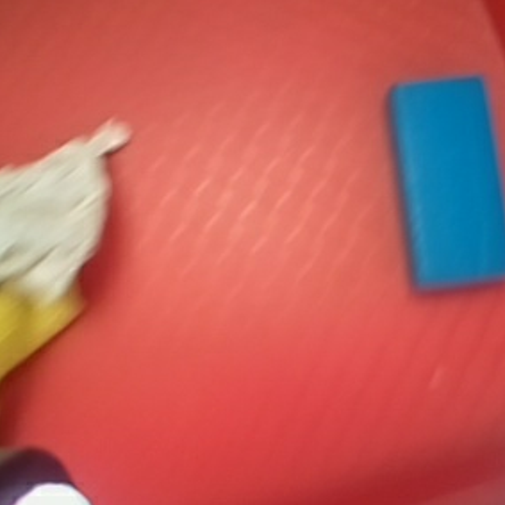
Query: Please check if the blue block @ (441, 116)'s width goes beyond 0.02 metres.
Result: Yes
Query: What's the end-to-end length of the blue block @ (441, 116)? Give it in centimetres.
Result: 6.7 centimetres
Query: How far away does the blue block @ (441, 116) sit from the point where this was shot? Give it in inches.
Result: 7.5 inches
